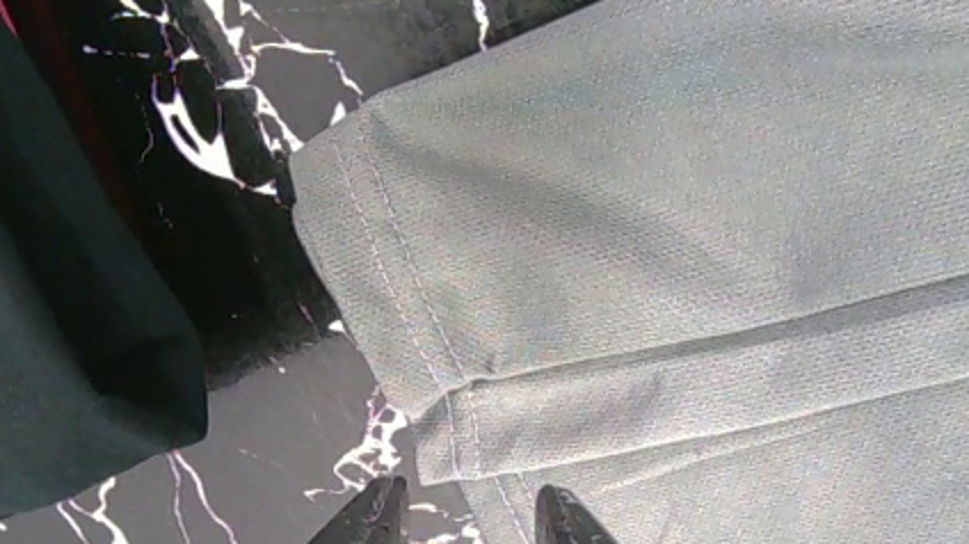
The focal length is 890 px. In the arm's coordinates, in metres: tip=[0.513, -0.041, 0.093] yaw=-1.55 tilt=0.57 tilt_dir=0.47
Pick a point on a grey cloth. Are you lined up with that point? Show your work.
Grey cloth: pixel (803, 254)
Going straight down, the gripper lands at: (551, 379)
Error right in the image ≈ 0.053 m
Error up in the image ≈ 0.032 m
Image right, in the arm's axes = (cos(yaw), sin(yaw)) = (cos(-1.55), sin(-1.55)) = (0.021, -1.000)
Image up, in the arm's axes = (-sin(yaw), cos(yaw)) = (1.000, 0.021)
Move = error right · image right + error up · image up = 0.053 · (0.021, -1.000) + 0.032 · (1.000, 0.021) = (0.033, -0.052) m
New position = tip + move = (0.513, -0.041) + (0.033, -0.052) = (0.546, -0.093) m
Distance to move = √(0.033² + (-0.052)²) = 0.062 m
Lined up (within 0.02 m)? 0.062 ≥ 0.02, so no
